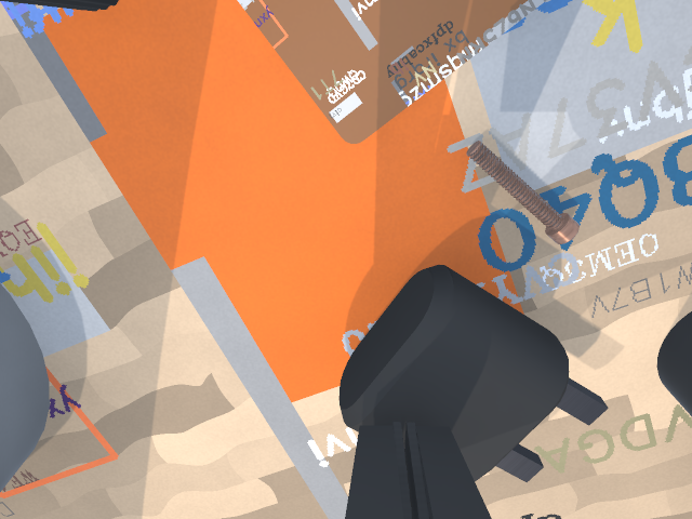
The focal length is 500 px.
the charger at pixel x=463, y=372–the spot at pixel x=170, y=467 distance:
10 cm
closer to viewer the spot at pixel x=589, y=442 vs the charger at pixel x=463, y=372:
the charger at pixel x=463, y=372
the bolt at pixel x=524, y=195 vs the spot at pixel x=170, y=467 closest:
the bolt at pixel x=524, y=195
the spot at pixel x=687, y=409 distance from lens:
12 cm
